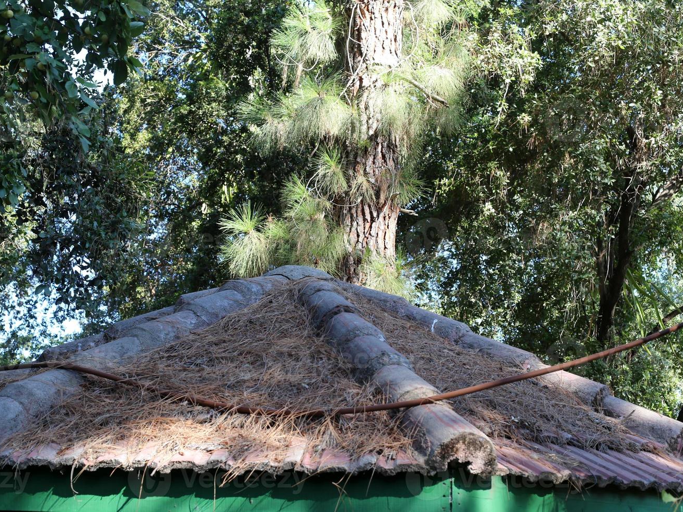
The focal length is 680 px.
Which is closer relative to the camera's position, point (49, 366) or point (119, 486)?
point (119, 486)

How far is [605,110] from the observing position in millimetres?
9981

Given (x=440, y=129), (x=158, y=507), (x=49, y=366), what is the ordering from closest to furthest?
1. (x=158, y=507)
2. (x=49, y=366)
3. (x=440, y=129)

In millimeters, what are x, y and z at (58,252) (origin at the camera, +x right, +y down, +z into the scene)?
(-3246, -45, 7769)

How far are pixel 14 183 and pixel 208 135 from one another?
26.8 ft

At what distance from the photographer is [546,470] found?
96.1 inches

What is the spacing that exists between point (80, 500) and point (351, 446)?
1000 mm

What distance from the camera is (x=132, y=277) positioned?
1241 cm

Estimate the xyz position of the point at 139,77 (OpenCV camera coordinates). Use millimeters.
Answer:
(-3794, -3347, 12730)

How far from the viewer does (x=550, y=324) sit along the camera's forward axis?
11780mm

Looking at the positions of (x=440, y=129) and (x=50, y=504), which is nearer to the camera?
(x=50, y=504)

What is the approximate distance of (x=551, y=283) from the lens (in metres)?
11.3

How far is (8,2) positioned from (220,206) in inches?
369

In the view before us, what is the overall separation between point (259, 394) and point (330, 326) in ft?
2.94

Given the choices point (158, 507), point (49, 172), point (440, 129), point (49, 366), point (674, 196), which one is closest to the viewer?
point (158, 507)

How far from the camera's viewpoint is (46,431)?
8.63ft

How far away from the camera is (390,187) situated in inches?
338

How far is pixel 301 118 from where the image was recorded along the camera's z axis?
822cm

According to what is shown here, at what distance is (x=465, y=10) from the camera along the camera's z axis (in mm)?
9860

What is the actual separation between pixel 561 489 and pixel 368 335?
1310 millimetres

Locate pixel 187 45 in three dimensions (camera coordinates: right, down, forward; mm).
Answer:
(-2921, -4008, 12923)

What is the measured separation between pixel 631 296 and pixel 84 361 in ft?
33.3

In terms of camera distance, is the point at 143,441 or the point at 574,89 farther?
the point at 574,89
